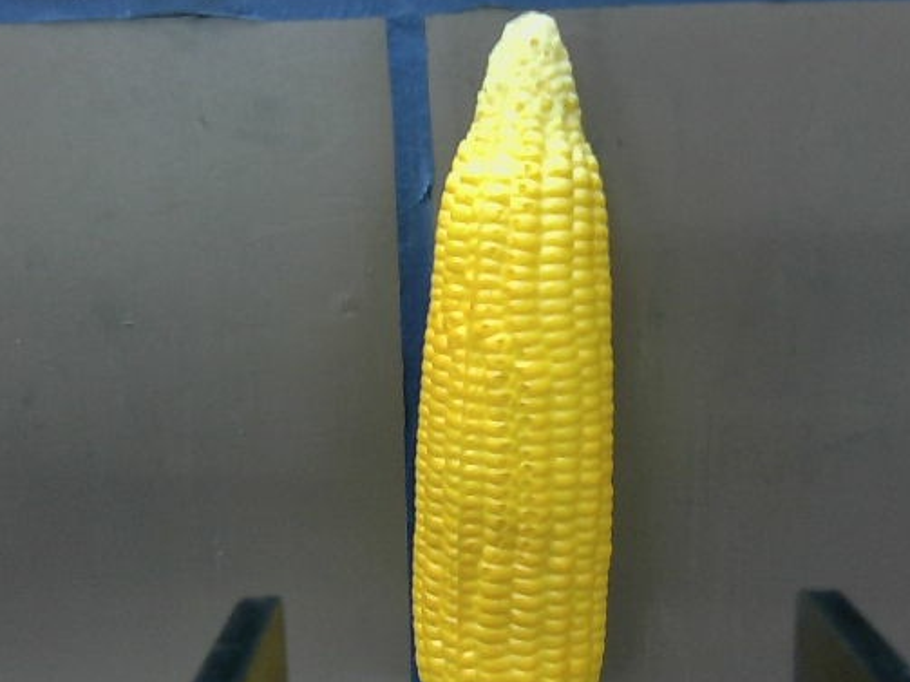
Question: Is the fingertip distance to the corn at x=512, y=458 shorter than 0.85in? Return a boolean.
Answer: false

